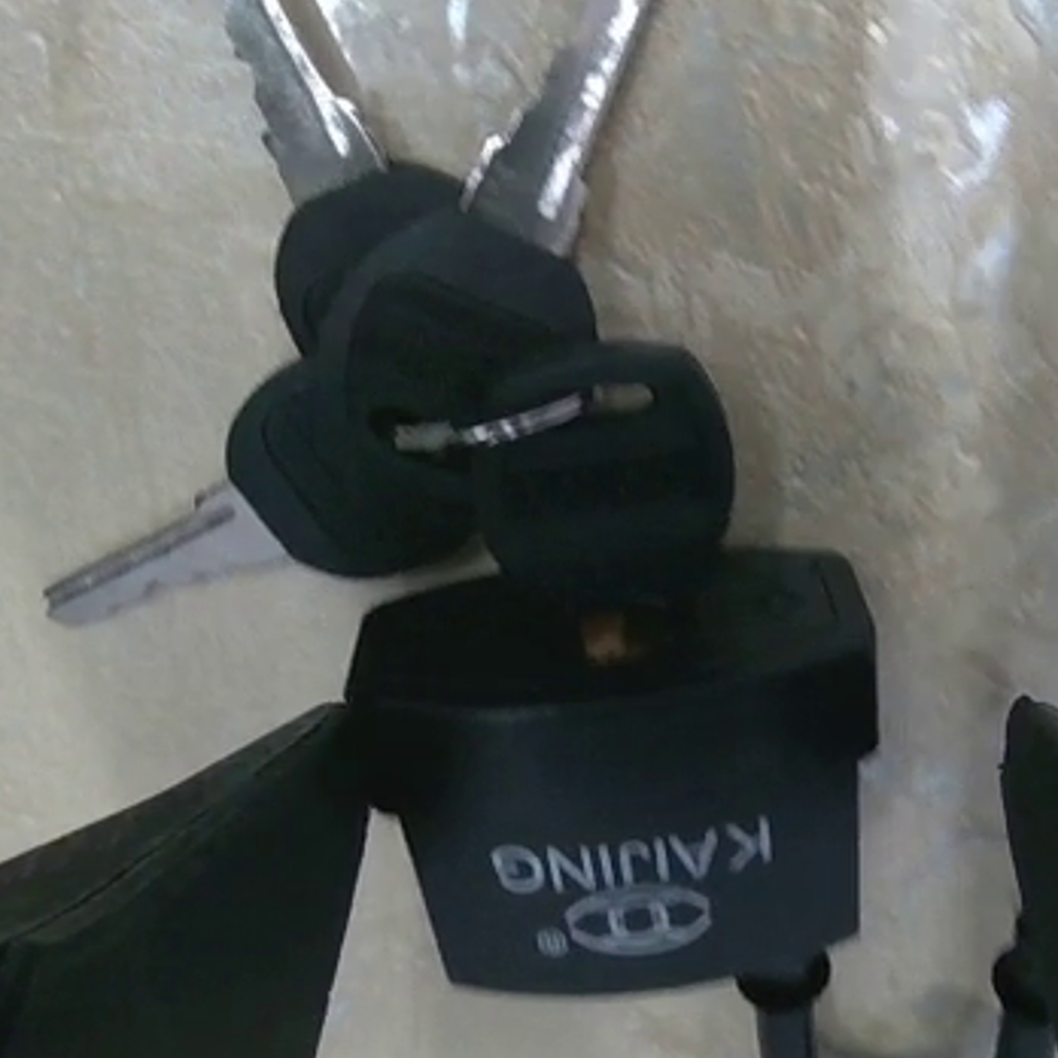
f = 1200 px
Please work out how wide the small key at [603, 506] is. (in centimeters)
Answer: 2.6
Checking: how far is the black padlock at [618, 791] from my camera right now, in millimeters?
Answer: 127
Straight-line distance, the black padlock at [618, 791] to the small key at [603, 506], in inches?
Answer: 1.2
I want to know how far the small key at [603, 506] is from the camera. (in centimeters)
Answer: 12.1
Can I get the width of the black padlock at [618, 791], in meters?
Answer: 0.055
